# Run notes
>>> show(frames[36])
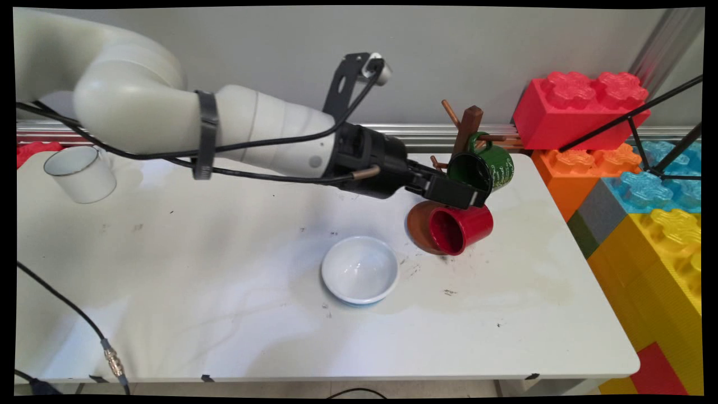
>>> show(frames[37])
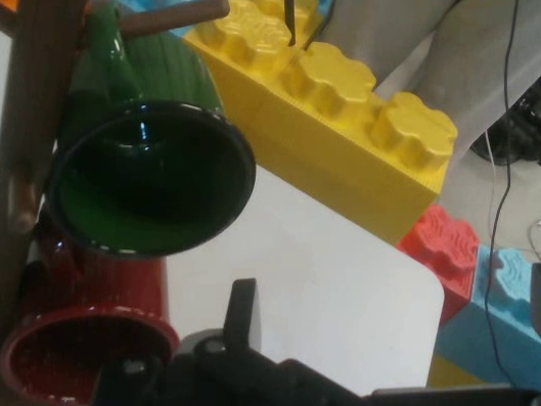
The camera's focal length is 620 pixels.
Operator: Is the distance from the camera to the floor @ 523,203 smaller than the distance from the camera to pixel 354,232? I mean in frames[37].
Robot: no
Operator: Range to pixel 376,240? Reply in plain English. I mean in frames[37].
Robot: It's 25.2 inches away.
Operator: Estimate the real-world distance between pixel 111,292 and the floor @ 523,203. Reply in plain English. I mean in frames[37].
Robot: They're about 69.4 inches apart.
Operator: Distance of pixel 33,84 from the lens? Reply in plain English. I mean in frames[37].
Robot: The depth is 9.9 inches.
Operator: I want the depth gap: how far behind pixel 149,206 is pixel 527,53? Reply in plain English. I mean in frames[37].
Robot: Estimated 24.0 inches.
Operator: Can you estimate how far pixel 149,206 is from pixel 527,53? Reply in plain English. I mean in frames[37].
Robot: Approximately 31.2 inches.
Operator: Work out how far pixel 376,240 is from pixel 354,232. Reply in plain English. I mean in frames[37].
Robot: Straight line: 1.0 inches.
